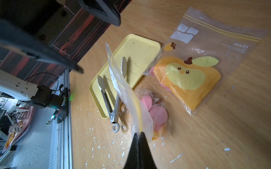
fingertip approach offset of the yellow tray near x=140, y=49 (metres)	0.32
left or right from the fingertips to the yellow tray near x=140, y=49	right
